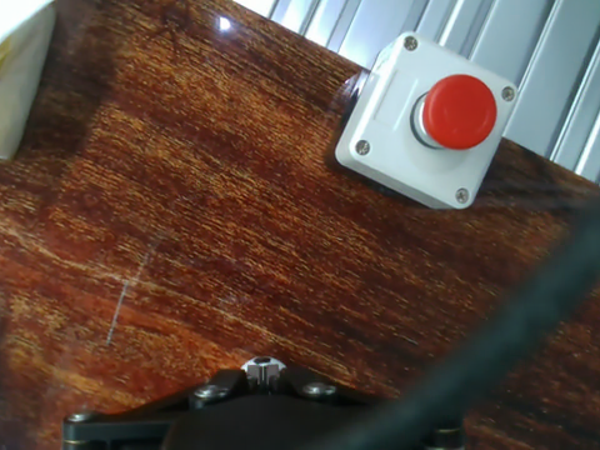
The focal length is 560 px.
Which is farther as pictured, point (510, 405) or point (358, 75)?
point (510, 405)

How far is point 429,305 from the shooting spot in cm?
36.9

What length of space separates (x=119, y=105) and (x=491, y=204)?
24.3cm

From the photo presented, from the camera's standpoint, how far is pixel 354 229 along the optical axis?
0.359 meters

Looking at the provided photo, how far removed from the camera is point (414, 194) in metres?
0.311

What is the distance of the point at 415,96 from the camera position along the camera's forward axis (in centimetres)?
29.2

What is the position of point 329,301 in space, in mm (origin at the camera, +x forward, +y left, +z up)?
(357, -18, -48)

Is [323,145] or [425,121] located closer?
[425,121]

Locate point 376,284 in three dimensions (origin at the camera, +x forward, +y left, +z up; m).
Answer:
(0.362, -0.049, -0.038)

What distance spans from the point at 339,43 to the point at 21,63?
185 millimetres

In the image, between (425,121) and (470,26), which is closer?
(425,121)

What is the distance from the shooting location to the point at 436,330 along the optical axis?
37.1 centimetres

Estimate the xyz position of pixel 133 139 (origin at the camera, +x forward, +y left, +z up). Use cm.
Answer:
(33.3, 10.0, 5.1)

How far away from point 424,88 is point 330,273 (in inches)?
5.01

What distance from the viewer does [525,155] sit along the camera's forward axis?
37.8 cm

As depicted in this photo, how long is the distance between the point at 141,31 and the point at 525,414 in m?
0.345

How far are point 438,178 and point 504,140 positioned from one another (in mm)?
105

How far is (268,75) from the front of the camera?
0.347 metres

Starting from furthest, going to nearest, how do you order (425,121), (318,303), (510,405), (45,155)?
(510,405) → (318,303) → (45,155) → (425,121)

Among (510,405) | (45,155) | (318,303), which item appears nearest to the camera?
(45,155)

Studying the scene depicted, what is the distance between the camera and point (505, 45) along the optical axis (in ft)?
1.229

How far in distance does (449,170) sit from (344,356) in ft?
0.452

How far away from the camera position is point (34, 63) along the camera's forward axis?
30.4 centimetres
